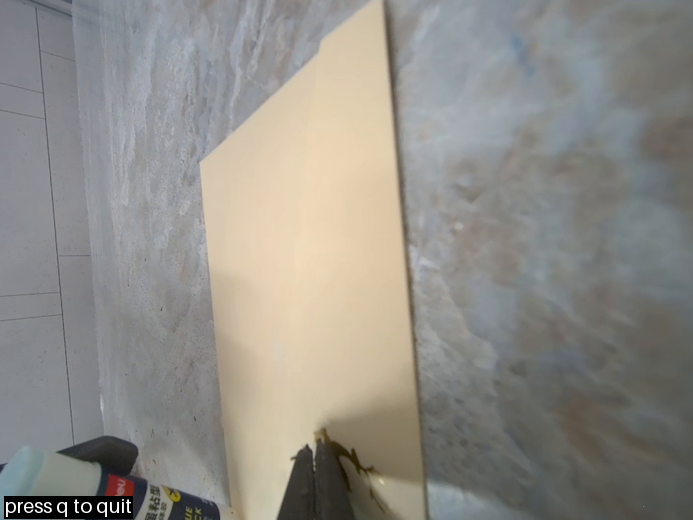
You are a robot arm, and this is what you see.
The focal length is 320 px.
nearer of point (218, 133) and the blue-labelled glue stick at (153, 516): The blue-labelled glue stick at (153, 516).
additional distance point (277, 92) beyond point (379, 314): 0.029 meters.
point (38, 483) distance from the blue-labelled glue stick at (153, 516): 0.041 meters.
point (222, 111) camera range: 0.137 meters.
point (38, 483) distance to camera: 0.079 meters.
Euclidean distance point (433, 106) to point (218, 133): 0.106 meters.
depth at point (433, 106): 0.071 meters.
